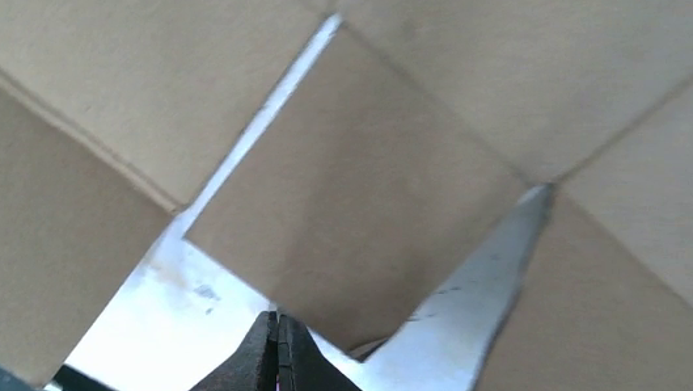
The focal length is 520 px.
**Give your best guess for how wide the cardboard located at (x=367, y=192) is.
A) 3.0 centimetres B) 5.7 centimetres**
B) 5.7 centimetres

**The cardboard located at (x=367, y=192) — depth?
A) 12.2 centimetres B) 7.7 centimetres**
A) 12.2 centimetres

